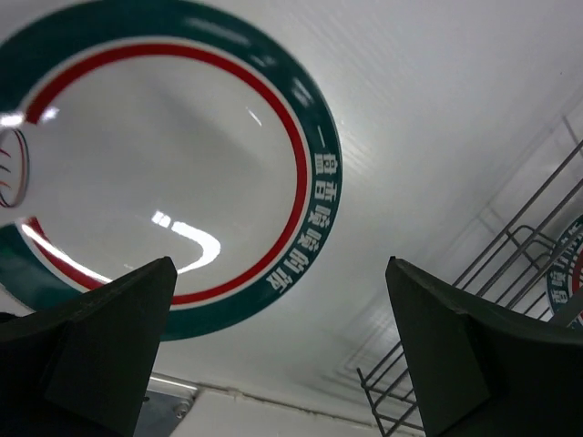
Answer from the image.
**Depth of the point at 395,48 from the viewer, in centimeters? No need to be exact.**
~23cm

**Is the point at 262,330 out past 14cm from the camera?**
yes

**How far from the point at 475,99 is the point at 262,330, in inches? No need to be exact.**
~9in

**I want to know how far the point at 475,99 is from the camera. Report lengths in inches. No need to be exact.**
~10in

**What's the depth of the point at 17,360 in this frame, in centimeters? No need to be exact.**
~6cm

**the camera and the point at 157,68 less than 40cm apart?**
yes

